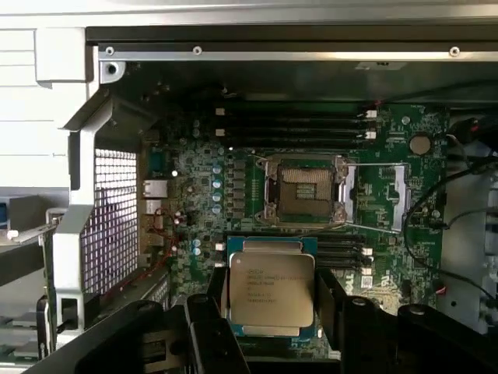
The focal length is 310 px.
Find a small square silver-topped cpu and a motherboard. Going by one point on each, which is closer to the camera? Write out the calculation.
Small square silver-topped cpu: pixel (272, 284), depth ≈ 13.6 cm
Motherboard: pixel (239, 171), depth ≈ 32.3 cm
Comparison: 13.6 < 32.3
Closer: small square silver-topped cpu
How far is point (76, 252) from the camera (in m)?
0.180
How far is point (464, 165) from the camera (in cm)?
32.8
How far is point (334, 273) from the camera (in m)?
0.328
